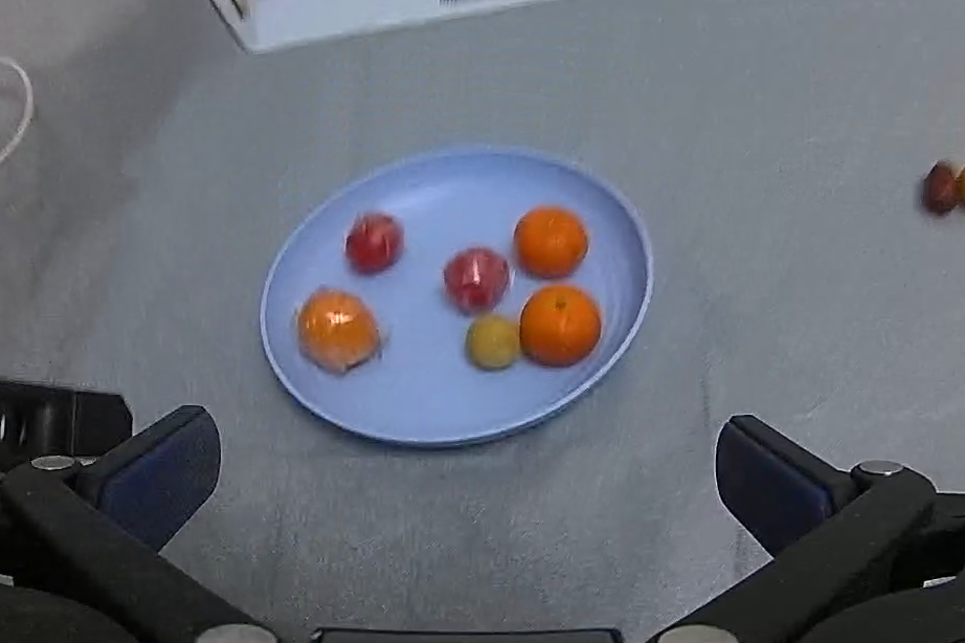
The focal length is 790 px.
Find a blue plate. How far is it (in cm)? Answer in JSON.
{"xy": [454, 181], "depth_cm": 46.0}
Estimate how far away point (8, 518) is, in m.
0.077
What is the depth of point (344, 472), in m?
0.344
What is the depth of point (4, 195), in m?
0.391
